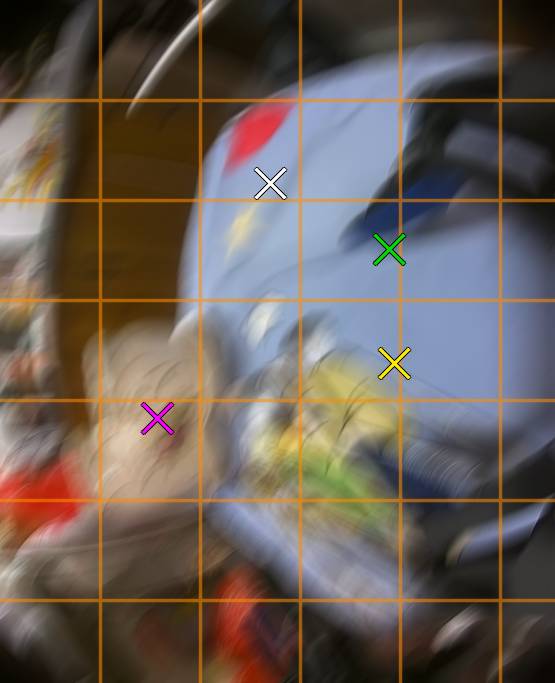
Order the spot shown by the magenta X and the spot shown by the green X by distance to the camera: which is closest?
The spot shown by the green X
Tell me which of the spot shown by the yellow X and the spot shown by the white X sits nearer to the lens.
The spot shown by the yellow X
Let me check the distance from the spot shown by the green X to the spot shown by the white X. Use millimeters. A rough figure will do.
113 millimetres
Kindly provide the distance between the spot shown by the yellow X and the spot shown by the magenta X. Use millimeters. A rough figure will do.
172 millimetres
